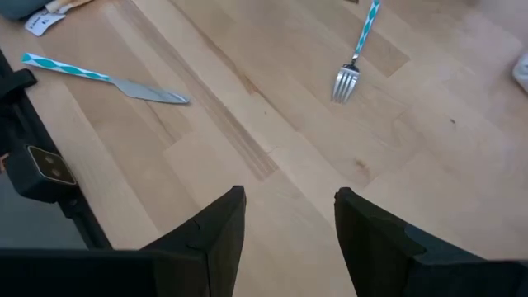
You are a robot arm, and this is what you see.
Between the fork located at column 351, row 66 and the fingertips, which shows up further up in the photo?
The fork located at column 351, row 66.

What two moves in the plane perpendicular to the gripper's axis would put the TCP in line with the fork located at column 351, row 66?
Right 3.9 inches and up 1.5 inches.

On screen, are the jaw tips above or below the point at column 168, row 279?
Above.

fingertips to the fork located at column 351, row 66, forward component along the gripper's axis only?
10.0 inches.

